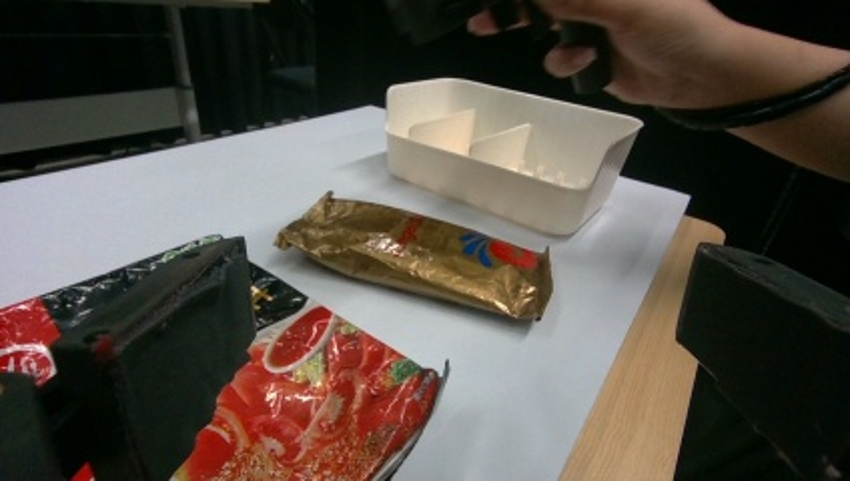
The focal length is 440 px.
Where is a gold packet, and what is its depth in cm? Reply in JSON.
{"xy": [419, 255], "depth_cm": 30.5}
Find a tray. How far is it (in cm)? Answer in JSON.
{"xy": [522, 191], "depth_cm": 38.5}
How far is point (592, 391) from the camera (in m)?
0.24
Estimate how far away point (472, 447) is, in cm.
20.6
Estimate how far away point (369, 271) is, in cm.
30.0
